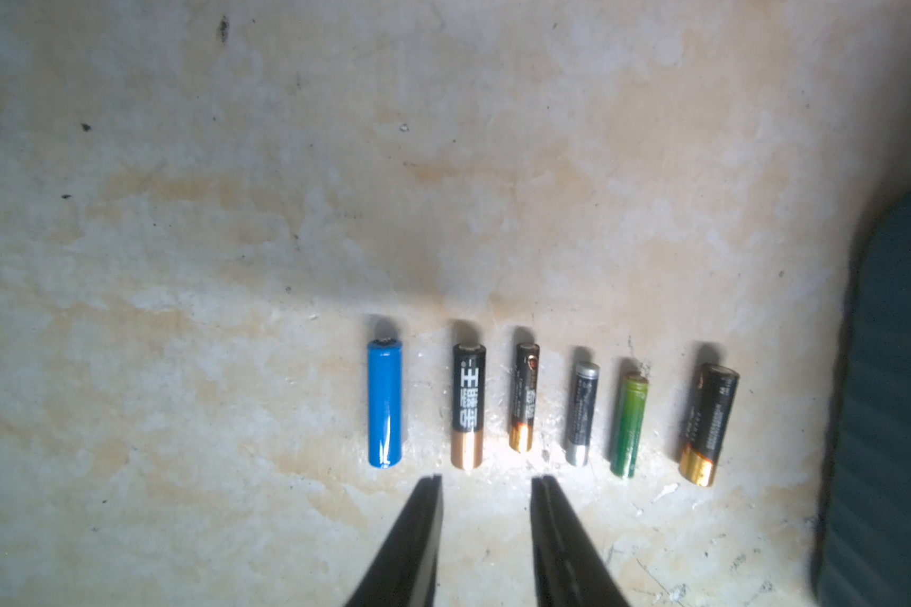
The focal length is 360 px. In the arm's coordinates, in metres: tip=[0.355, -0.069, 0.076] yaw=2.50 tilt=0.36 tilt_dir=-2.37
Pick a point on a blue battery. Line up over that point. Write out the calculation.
Blue battery: pixel (383, 349)
Where the gripper would land: (489, 396)
Error right in the picture: about -0.041 m
Error up in the picture: about 0.024 m
Picture right, in the arm's axes = (cos(yaw), sin(yaw)) = (cos(2.50), sin(2.50)) = (-0.801, 0.598)
Picture up, in the arm's axes = (-sin(yaw), cos(yaw)) = (-0.598, -0.801)
Move = error right * picture right + error up * picture up = -0.041 * (-0.801, 0.598) + 0.024 * (-0.598, -0.801) = (0.018, -0.044) m
Goal = tip + move = (0.355, -0.069) + (0.018, -0.044) = (0.373, -0.113) m
Distance to move = sqrt(0.018^2 + (-0.044)^2) = 0.048 m
Already lined up (within 0.02 m)? 0.048 >= 0.02, so no
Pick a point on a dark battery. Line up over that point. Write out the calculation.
Dark battery: pixel (527, 351)
Where the gripper would land: (489, 396)
Error right in the picture: about 0.017 m
Error up in the picture: about 0.021 m
Picture right, in the arm's axes = (cos(yaw), sin(yaw)) = (cos(2.50), sin(2.50)) = (-0.801, 0.598)
Picture up, in the arm's axes = (-sin(yaw), cos(yaw)) = (-0.598, -0.801)
Move = error right * picture right + error up * picture up = 0.017 * (-0.801, 0.598) + 0.021 * (-0.598, -0.801) = (-0.026, -0.007) m
Goal = tip + move = (0.355, -0.069) + (-0.026, -0.007) = (0.329, -0.076) m
Distance to move = sqrt((-0.026)^2 + (-0.007)^2) = 0.027 m
Already lined up (within 0.02 m)? 0.027 >= 0.02, so no
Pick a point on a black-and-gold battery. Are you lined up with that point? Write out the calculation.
Black-and-gold battery: pixel (467, 355)
Where the gripper would land: (489, 396)
Error right in the picture: about -0.008 m
Error up in the picture: about 0.021 m
Picture right, in the arm's axes = (cos(yaw), sin(yaw)) = (cos(2.50), sin(2.50)) = (-0.801, 0.598)
Picture up, in the arm's axes = (-sin(yaw), cos(yaw)) = (-0.598, -0.801)
Move = error right * picture right + error up * picture up = -0.008 * (-0.801, 0.598) + 0.021 * (-0.598, -0.801) = (-0.006, -0.022) m
Goal = tip + move = (0.355, -0.069) + (-0.006, -0.022) = (0.349, -0.091) m
Distance to move = sqrt((-0.006)^2 + (-0.022)^2) = 0.023 m
Lined up (within 0.02 m)? 0.023 >= 0.02, so no
